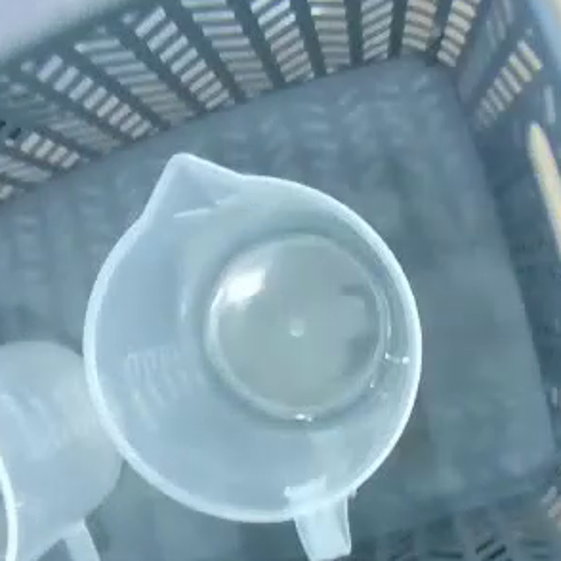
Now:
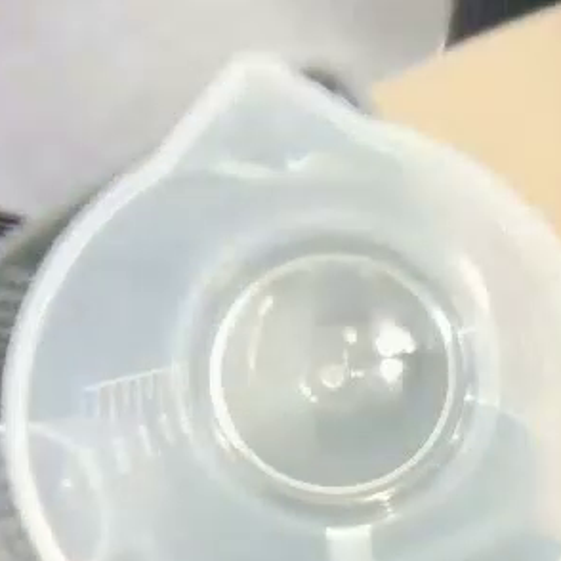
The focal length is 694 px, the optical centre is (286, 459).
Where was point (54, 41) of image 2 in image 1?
out of view
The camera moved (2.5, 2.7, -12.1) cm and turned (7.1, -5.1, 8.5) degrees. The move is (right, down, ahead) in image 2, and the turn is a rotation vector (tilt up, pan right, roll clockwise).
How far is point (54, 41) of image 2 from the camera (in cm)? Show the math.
Match in image 1: out of view, so can't triangulate
Depth by eye ≈ 132.6 cm
